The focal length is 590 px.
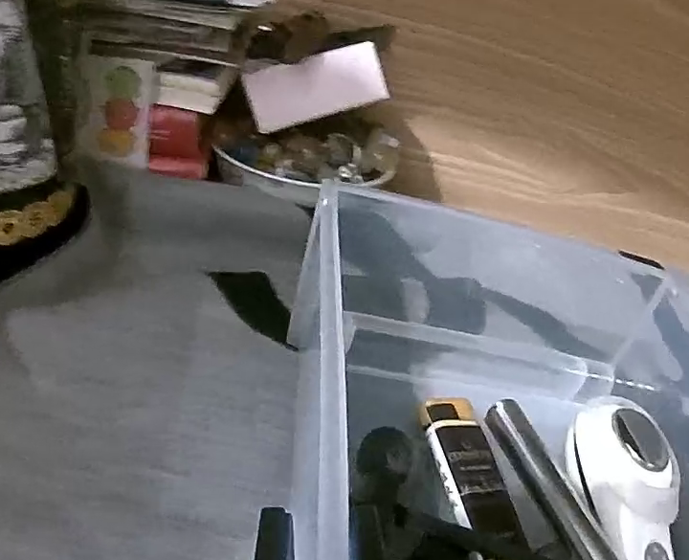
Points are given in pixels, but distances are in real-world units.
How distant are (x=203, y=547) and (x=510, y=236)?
164mm

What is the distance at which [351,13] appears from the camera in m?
0.35

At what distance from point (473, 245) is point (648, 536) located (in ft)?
0.43

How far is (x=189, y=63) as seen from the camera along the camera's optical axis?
0.843 ft

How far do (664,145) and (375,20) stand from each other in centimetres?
24.5

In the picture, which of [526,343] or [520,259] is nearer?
[520,259]

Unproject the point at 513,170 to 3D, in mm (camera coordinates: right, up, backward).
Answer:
(125, 83, -420)

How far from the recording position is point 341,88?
0.996ft

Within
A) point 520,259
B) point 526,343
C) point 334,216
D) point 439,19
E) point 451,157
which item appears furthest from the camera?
point 451,157

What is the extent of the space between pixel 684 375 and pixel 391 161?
199mm

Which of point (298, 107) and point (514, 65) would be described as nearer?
point (298, 107)

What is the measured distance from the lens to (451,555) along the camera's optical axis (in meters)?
0.17

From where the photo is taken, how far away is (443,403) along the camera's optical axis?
0.758 feet

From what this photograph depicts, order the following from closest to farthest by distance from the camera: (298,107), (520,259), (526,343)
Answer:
1. (520,259)
2. (526,343)
3. (298,107)

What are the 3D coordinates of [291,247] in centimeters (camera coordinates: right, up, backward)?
(-2.6, 1.6, -29.2)

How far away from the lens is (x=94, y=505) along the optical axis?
16.5cm

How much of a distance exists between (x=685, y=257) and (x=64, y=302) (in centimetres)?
49.5

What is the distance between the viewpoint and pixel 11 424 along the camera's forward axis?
179 mm

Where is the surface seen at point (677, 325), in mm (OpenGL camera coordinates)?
(144, -15, -225)

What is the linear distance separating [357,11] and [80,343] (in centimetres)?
26.3

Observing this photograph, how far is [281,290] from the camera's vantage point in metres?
0.28

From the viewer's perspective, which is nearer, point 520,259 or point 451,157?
point 520,259

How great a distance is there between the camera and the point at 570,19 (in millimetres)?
356
